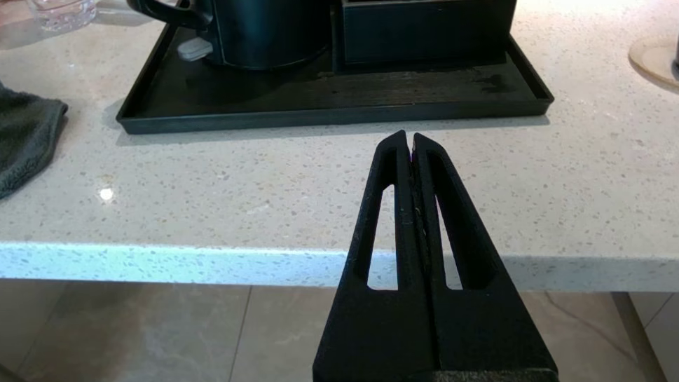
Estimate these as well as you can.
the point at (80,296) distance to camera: 1.367 m
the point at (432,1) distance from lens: 0.406 m
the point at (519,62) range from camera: 0.428 m
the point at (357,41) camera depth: 0.430 m
